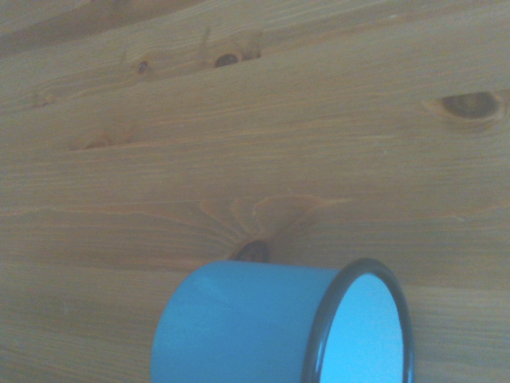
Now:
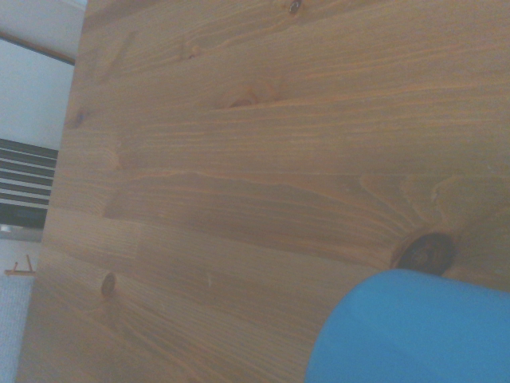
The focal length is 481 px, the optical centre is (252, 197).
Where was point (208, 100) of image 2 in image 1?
[63, 143]
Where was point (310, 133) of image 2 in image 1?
[158, 170]
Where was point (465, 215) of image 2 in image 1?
[275, 225]
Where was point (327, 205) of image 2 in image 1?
[175, 228]
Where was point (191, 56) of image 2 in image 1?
[45, 103]
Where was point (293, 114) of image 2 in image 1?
[144, 154]
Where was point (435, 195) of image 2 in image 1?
[254, 212]
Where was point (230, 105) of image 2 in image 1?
[85, 148]
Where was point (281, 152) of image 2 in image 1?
[134, 186]
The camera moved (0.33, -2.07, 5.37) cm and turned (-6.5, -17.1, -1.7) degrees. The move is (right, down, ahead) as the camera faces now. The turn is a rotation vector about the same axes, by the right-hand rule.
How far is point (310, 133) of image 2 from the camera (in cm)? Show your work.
Same point in image 1: (158, 170)
Lens distortion: small
Corrected for the turn = (158, 170) rotated by (6.5, 17.1, 1.7) degrees = (304, 114)
Parallax in y = 114 - 133 = -19 px
Pixels from centre = 114 - 197 = -83 px
Depth = (focal length * move down - pixels from centre * move ahead) / parallax = (481 * (-2.07) - (-83) * 5.37) / (-19) = (-995.67 - (-445.71)) / (-19) = -549.96 / (-19) = 28.9 cm
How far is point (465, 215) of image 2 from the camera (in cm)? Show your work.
Same point in image 1: (275, 225)
Lens distortion: small
Corrected for the turn = (275, 225) rotated by (6.5, 17.1, 1.7) degrees = (426, 173)
Parallax in y = 173 - 215 = -42 px
Pixels from centre = 173 - 197 = -24 px
Depth = (focal length * move down - pixels from centre * move ahead) / parallax = (481 * (-2.07) - (-24) * 5.37) / (-42) = (-995.67 - (-128.88)) / (-42) = -866.79 / (-42) = 20.6 cm
